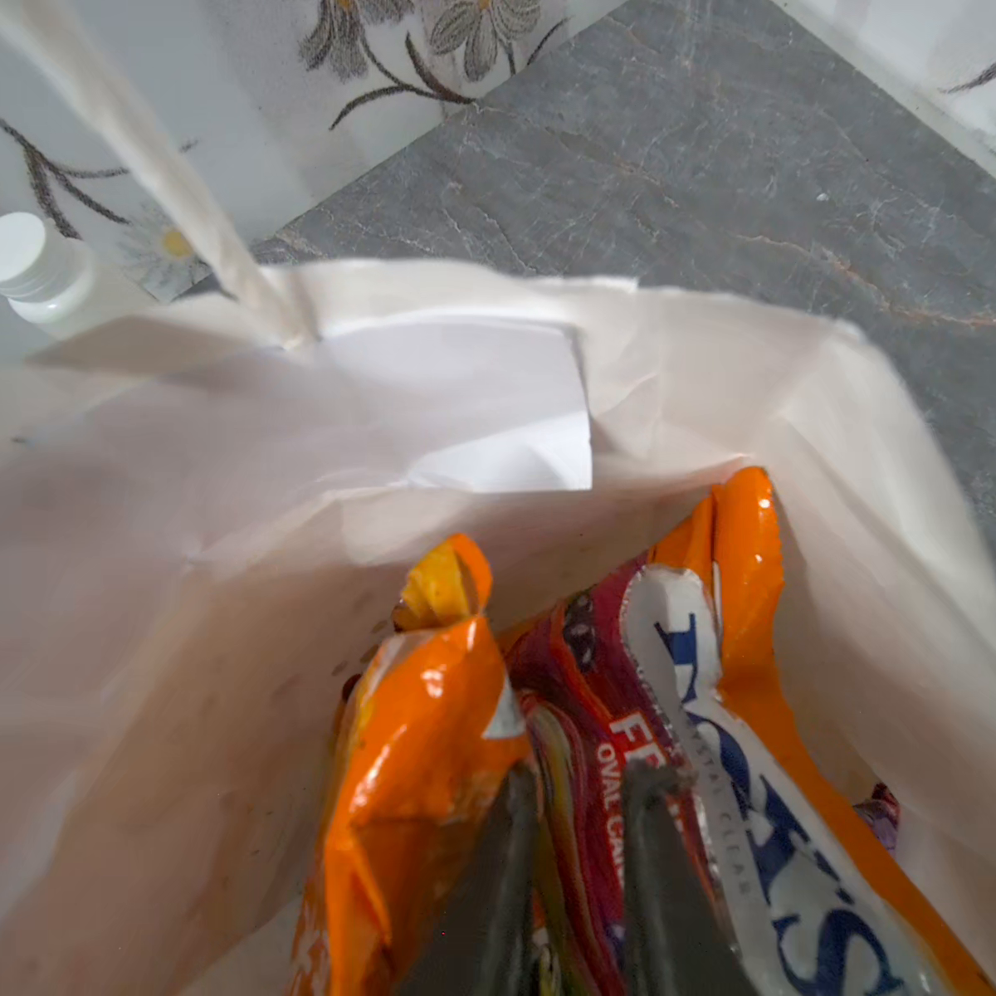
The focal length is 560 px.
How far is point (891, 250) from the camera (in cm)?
36.3
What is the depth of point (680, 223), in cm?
38.2
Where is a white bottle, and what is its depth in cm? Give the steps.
Pixel: (68, 292)
Edges: (28, 320), (84, 244)
Size in the image = √((84 - 28)² + (320 - 244)²) = 94 px
Real size ≈ 4.8 cm
Depth = focal length · real size / size in the image = 560 · 4.8 / 94 = 28.6 cm
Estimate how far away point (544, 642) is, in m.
0.162
